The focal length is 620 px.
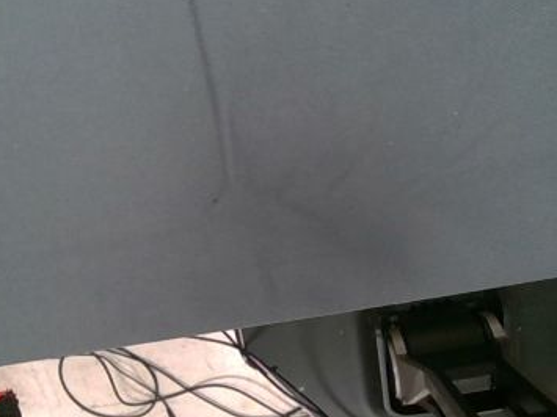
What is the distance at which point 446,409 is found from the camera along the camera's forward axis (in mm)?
720

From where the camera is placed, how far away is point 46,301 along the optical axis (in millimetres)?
292

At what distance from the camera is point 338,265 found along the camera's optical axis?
0.968 ft

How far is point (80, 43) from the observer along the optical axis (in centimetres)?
25.3

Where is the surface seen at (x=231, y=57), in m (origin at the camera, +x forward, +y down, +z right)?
(0.259, -0.061, -0.020)

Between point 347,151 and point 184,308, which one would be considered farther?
point 184,308

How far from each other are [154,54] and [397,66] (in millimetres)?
101

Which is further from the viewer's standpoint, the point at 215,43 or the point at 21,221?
the point at 21,221

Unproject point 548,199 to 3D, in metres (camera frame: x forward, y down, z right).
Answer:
(0.289, -0.004, 0.126)

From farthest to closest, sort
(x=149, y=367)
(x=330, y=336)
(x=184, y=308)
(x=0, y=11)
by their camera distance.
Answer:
(x=149, y=367) > (x=330, y=336) > (x=184, y=308) > (x=0, y=11)

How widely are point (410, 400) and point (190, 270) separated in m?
0.850

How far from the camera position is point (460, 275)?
30.0cm

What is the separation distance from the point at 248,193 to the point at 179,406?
133.0 cm

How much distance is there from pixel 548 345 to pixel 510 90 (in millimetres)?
943

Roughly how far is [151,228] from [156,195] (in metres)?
0.016

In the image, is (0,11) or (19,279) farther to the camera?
(19,279)

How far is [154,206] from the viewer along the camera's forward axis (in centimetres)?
27.9

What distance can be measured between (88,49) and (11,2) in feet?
0.109

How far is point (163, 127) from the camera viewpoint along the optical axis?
26.7 centimetres

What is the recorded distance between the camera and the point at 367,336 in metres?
1.041

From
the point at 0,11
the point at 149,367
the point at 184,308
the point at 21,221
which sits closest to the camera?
the point at 0,11

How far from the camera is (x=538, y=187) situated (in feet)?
0.939

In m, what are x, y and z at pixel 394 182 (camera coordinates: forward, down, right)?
(0.282, -0.011, 0.052)
